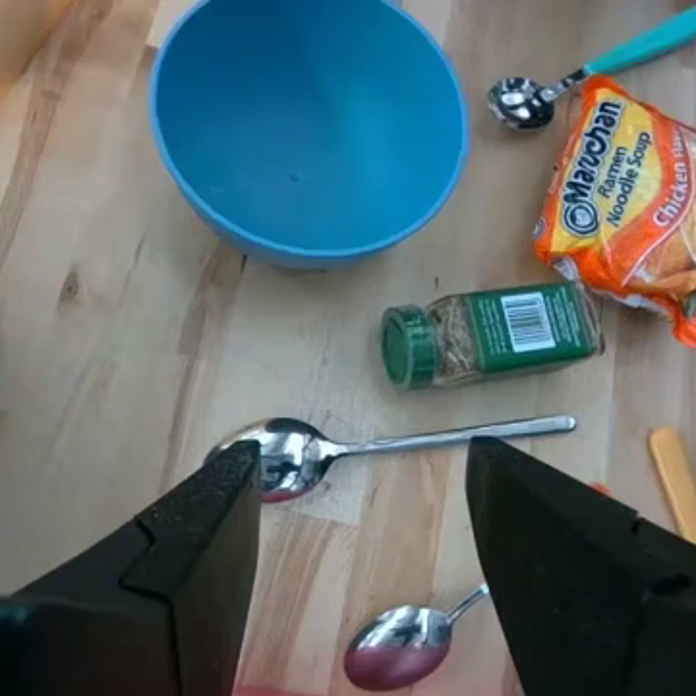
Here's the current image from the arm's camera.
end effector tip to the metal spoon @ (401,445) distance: 22.4 cm.
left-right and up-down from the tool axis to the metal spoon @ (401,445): Right 3.7 cm and down 10.2 cm.
